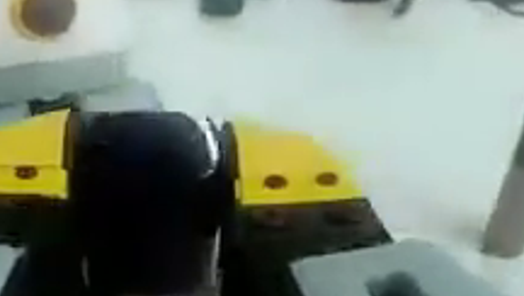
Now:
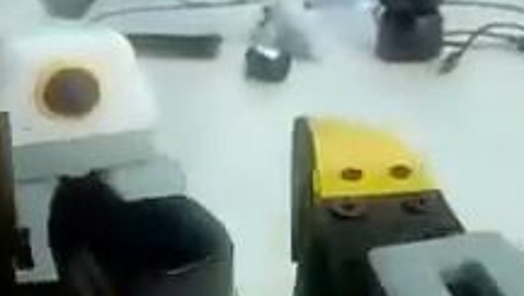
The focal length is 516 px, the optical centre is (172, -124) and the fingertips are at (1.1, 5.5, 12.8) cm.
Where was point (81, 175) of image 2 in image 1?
[53, 99]
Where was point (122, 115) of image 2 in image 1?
[97, 35]
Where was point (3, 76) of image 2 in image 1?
out of view
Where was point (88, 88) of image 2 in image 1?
[65, 6]
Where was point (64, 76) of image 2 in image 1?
out of view
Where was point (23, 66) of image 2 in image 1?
out of view
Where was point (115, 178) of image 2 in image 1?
[88, 102]
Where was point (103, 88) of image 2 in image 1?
[79, 6]
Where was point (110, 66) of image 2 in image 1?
out of view
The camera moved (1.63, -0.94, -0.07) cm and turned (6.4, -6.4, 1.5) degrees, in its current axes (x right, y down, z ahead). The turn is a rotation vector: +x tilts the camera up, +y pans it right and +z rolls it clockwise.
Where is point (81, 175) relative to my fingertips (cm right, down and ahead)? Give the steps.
Match in image 1: (53, 99)
Lens distortion: too large to triangulate
Depth by eye ≈ 18.4 cm
Right of the camera ≈ -3.7 cm
Down from the camera ≈ 12.3 cm
From the fingertips = (right, down, depth) − fingertips = (-3.7, 12.3, 18.4) − (1.1, 5.5, 12.8) = (-4.8, 6.8, 5.6) cm
Between the fingers? no
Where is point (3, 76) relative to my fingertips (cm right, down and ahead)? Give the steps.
Match in image 1: out of view, so can't triangulate
Depth by eye ≈ 18.5 cm
Right of the camera ≈ -6.6 cm
Down from the camera ≈ 7.9 cm
From the fingertips = (right, down, depth) − fingertips = (-6.6, 7.9, 18.5) − (1.1, 5.5, 12.8) = (-7.7, 2.4, 5.7) cm
Between the fingers? no
